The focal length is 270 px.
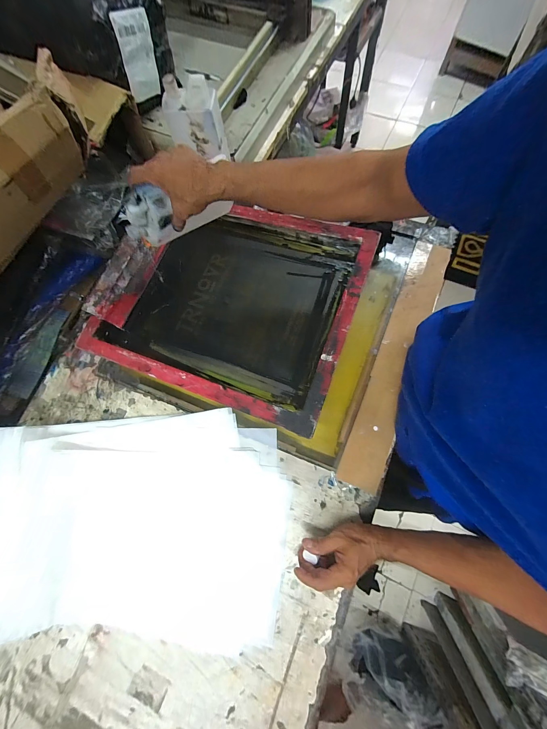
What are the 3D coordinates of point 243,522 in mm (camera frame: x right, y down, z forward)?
(-55, 287, 495)

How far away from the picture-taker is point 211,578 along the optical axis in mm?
473

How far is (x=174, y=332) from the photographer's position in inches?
22.15

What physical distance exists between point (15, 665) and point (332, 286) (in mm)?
854

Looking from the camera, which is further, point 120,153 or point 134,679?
point 120,153

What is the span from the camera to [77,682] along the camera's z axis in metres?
0.440

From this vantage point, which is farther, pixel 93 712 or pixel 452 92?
pixel 452 92

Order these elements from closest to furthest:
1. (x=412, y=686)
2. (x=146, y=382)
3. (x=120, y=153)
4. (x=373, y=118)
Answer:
(x=146, y=382) → (x=120, y=153) → (x=412, y=686) → (x=373, y=118)

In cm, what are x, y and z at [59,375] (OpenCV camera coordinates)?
(-44.9, 2.3, 57.2)

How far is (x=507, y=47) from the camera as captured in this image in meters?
1.511

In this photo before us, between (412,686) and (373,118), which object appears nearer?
(412,686)

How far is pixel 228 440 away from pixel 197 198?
0.408 meters

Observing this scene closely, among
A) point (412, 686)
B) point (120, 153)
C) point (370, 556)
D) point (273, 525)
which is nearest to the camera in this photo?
point (370, 556)

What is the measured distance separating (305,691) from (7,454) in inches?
24.01

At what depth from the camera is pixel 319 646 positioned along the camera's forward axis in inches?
17.12

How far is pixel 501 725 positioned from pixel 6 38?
6.645 feet

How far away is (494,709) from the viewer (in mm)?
700

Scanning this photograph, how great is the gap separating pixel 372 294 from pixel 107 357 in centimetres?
55.5

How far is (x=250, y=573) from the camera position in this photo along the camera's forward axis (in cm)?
47.2

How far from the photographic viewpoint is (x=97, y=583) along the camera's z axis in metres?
0.443

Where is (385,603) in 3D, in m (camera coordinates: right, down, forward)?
(0.446, 0.953, 1.085)

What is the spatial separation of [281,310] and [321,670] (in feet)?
1.979

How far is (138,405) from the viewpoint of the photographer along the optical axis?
0.551m
